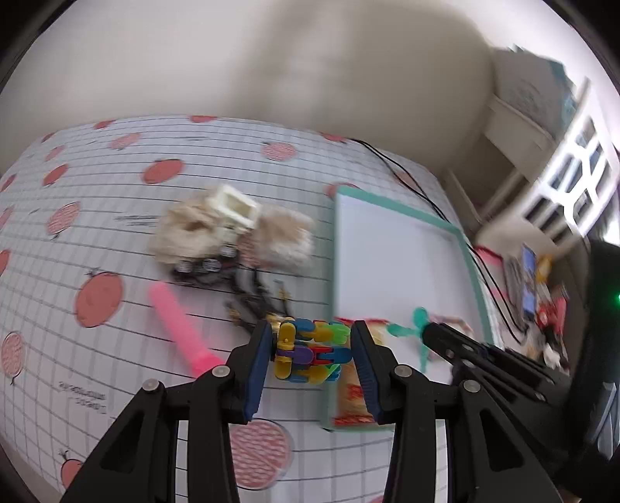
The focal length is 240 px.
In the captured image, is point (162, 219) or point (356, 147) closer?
point (162, 219)

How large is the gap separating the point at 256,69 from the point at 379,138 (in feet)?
1.141

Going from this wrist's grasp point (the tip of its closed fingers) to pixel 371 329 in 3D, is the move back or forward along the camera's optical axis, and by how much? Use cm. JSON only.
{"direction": "forward", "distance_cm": 8.2}

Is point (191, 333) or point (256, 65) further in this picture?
point (256, 65)

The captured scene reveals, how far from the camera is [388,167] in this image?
1.496 feet

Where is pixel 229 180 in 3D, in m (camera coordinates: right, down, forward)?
(-0.115, -0.125, 0.315)

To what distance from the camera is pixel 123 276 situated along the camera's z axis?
19.9 centimetres

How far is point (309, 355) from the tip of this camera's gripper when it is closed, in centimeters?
2.1

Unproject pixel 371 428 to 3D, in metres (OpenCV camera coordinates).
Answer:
(0.053, 0.137, 0.161)

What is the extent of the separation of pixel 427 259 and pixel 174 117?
1.909 ft

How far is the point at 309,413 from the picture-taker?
182mm

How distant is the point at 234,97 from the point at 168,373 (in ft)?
1.847

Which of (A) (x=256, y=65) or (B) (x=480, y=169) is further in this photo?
(B) (x=480, y=169)

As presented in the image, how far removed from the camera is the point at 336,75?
40.2 cm

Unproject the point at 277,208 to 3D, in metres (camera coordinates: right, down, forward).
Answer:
(-0.037, -0.066, 0.266)

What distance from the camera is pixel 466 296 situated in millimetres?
304

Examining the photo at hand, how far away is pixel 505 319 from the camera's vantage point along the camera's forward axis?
0.315 meters

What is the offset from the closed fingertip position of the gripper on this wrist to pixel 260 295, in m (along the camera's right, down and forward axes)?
(-0.044, -0.008, 0.080)

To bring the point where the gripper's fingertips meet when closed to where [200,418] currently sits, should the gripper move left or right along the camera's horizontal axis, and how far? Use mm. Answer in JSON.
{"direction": "left", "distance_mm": 31}

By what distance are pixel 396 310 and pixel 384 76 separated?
19.88 inches

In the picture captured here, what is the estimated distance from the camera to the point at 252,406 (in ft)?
0.233

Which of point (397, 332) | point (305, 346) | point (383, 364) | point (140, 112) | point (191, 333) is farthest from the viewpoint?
point (140, 112)

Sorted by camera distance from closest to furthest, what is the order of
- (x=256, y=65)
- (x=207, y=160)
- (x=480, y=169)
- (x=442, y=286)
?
(x=442, y=286)
(x=207, y=160)
(x=256, y=65)
(x=480, y=169)

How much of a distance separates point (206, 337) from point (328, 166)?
0.339 meters

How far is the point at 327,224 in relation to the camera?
12.28 inches

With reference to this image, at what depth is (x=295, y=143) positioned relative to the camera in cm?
41.7

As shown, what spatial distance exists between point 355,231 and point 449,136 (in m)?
0.477
